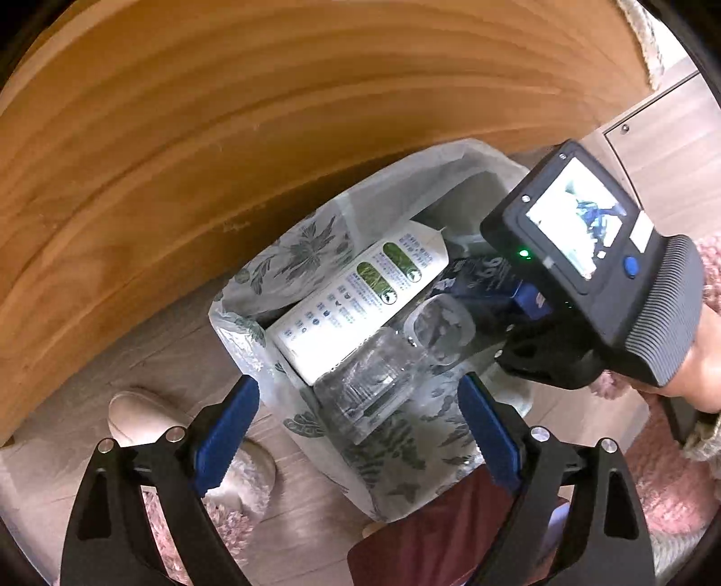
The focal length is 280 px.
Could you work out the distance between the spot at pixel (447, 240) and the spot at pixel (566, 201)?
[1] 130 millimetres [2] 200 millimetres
2

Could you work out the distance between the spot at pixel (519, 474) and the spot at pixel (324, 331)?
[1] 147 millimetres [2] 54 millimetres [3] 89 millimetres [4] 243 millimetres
4

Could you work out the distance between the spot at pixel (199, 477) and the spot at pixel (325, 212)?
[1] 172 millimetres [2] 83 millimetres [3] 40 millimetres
1

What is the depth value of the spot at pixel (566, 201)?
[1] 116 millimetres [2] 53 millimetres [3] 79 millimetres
1

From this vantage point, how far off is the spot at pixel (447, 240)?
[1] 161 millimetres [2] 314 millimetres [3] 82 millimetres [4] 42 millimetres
2

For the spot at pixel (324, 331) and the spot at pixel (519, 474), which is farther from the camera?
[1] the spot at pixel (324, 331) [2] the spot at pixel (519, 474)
1

